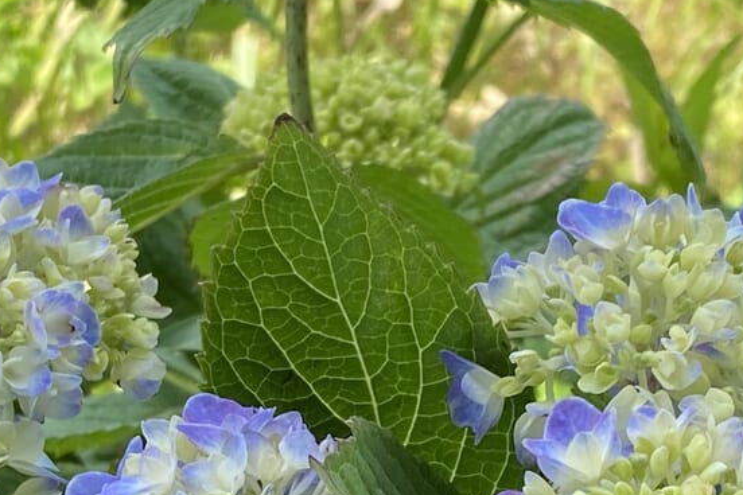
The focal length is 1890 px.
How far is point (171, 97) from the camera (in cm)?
73.5
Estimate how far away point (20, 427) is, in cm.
42.7
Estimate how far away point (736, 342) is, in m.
0.416
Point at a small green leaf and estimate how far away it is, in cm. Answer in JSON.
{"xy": [346, 315], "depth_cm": 45.1}
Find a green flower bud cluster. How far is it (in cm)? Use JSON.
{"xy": [366, 120], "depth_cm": 65.2}
